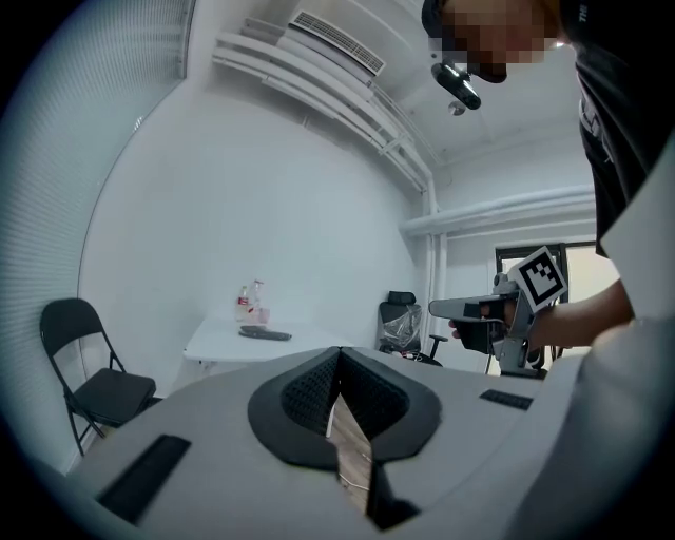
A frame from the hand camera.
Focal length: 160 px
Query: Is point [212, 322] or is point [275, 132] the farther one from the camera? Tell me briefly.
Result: Point [275, 132].
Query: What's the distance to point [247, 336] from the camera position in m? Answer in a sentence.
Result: Its depth is about 0.72 m.
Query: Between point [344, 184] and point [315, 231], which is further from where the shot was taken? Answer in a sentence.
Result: Point [344, 184] is more distant.
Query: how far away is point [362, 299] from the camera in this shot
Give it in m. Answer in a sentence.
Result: It's about 1.69 m away.
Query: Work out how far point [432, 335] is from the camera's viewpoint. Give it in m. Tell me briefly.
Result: Roughly 1.42 m from the viewpoint.
